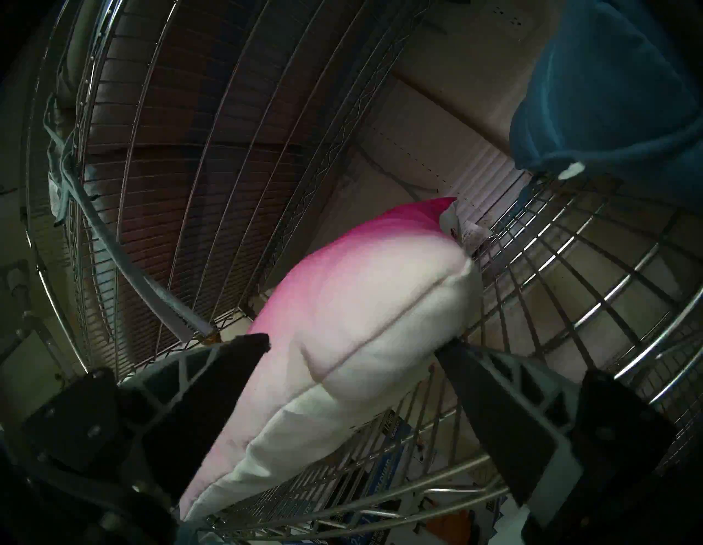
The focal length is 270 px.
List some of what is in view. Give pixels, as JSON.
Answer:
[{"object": "pink pillow", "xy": [362, 316]}]

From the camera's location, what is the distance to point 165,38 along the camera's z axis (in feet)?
0.601

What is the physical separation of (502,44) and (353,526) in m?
0.763

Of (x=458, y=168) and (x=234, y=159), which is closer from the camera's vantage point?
(x=234, y=159)

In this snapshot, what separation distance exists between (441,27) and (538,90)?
502mm

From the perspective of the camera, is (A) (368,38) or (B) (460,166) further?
(B) (460,166)

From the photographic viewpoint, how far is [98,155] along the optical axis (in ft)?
0.696

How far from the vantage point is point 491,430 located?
0.245 ft

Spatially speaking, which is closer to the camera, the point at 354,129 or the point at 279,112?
the point at 279,112

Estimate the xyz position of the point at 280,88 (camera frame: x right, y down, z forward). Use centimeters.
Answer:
(-9.3, -24.9, 34.9)

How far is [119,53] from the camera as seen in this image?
159 mm

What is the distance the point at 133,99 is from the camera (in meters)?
0.201

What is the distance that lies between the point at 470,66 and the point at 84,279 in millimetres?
767

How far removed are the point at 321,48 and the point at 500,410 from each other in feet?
1.500

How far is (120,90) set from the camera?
0.184 metres

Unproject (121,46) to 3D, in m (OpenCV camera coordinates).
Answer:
(-0.184, -0.179, 0.155)

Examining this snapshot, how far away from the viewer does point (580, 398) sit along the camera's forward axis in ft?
0.174

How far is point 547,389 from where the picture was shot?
6.4 cm
